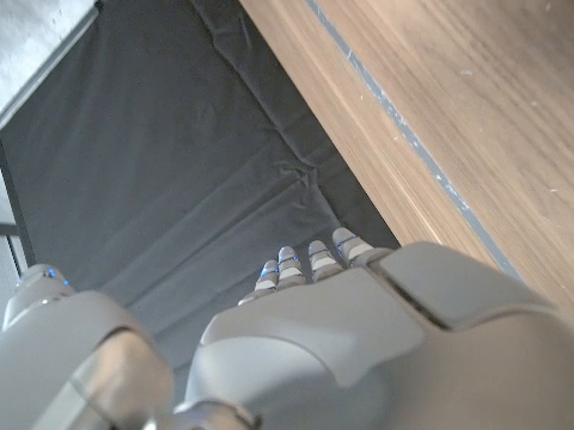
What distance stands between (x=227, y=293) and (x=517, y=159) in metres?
0.48

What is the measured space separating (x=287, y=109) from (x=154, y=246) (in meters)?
0.42

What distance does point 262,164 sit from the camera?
0.58 metres

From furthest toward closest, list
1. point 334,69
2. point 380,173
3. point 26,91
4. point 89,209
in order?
1. point 26,91
2. point 89,209
3. point 380,173
4. point 334,69

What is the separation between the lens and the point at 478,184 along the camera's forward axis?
0.24m

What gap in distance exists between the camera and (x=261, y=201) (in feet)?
1.86

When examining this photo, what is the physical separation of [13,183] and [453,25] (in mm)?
1055

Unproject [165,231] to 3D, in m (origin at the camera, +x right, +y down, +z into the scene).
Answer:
(-0.289, 0.035, 0.590)

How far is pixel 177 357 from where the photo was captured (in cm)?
54.5

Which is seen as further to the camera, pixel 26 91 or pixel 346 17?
pixel 26 91

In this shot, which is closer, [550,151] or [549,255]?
[550,151]

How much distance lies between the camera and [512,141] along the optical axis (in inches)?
7.54

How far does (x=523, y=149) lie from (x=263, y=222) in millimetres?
421

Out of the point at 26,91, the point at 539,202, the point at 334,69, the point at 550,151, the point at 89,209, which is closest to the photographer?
the point at 550,151

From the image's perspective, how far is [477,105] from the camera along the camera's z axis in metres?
0.20

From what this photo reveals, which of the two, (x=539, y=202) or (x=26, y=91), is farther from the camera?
(x=26, y=91)

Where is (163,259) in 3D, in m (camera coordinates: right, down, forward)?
(-0.291, 0.097, 0.581)

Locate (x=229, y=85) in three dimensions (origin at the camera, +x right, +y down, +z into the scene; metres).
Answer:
(-0.139, -0.278, 0.613)

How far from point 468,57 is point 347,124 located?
0.818 feet

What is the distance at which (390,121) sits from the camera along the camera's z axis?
12.17 inches

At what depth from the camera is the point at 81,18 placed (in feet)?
2.39

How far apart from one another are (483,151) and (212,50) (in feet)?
2.02

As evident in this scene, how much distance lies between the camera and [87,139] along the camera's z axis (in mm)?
662
